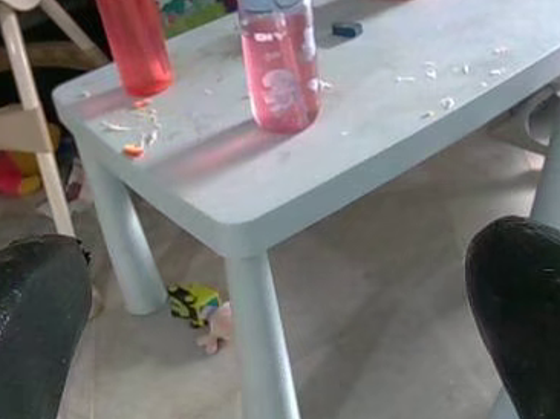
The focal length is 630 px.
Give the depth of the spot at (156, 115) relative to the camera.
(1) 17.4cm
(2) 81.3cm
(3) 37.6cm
(2) 81.3cm
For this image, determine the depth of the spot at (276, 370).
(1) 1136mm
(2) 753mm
(2) 753mm
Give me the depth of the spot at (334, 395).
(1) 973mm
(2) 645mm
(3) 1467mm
(1) 973mm
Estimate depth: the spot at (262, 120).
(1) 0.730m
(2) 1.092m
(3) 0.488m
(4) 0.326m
(1) 0.730m
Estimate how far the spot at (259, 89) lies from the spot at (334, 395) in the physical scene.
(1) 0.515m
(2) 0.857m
(1) 0.515m
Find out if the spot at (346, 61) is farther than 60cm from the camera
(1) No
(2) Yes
(2) Yes
